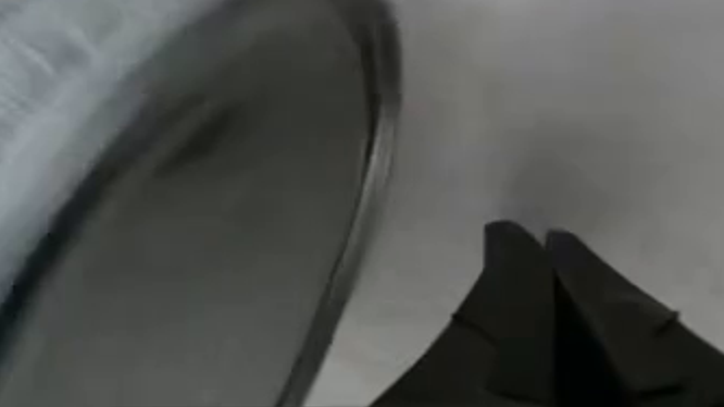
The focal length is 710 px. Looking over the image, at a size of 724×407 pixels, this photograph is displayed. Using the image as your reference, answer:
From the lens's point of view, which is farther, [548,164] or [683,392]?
[548,164]

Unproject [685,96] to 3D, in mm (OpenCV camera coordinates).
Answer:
(45, -15, 92)

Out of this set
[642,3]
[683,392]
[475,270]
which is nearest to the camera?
[683,392]

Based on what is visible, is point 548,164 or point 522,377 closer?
point 522,377

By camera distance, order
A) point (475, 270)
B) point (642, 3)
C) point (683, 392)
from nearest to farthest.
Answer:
1. point (683, 392)
2. point (642, 3)
3. point (475, 270)

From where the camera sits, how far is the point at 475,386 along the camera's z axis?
6.1 centimetres

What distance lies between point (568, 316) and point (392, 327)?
1.89 inches

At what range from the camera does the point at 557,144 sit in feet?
0.328

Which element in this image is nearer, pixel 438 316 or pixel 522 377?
pixel 522 377

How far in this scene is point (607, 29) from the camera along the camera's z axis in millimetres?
93

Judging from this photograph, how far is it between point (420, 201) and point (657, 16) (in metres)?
0.045

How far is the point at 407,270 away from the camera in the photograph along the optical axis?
117 mm

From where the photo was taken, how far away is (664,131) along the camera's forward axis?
94 millimetres

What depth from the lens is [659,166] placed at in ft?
0.314

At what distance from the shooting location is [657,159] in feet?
0.314

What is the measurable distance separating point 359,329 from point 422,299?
0.046 ft

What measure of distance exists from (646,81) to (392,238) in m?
0.047

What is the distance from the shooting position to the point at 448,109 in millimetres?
104

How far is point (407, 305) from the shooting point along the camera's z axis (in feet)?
0.392

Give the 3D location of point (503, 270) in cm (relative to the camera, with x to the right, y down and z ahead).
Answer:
(1.8, 0.8, 8.9)

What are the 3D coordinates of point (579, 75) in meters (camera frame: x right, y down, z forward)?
(0.031, -0.018, 0.096)
